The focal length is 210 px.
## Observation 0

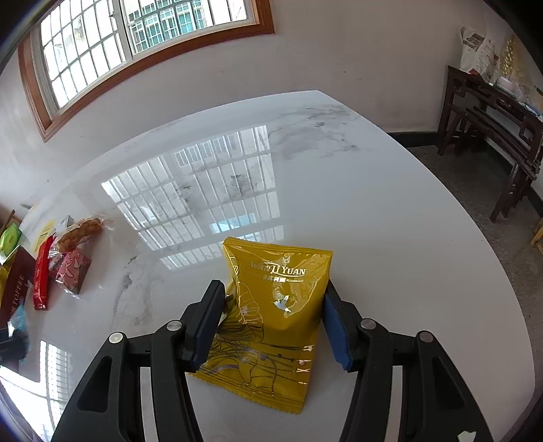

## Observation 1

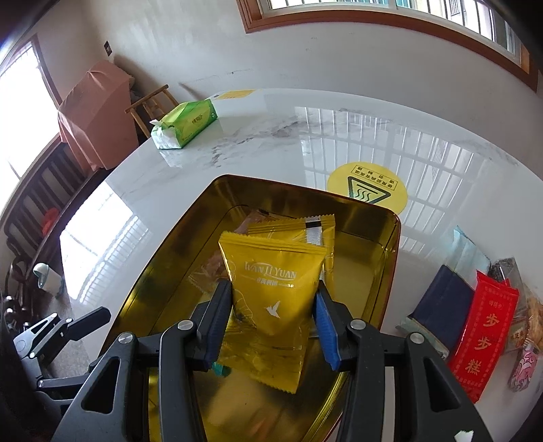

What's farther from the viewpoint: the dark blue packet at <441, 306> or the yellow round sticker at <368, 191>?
The yellow round sticker is more distant.
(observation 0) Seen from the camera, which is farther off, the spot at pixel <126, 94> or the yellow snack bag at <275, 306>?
The spot at pixel <126, 94>, I'd say.
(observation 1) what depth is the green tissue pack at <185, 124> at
Close to 364 millimeters.
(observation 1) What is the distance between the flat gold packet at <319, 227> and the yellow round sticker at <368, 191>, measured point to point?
Just about 100 millimeters.
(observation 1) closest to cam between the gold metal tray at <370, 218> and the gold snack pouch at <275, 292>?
Closer: the gold snack pouch
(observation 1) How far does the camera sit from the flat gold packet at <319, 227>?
Depth: 161 millimeters.
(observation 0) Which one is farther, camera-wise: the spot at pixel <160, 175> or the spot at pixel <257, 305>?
It would be the spot at pixel <160, 175>.
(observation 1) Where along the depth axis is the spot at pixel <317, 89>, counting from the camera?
887 millimeters.
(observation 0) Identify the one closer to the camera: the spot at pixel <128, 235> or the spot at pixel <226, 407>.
Going with the spot at pixel <226, 407>.
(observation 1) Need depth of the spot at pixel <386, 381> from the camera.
108 millimeters or so.
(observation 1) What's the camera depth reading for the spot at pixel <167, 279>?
Approximately 177 millimeters.
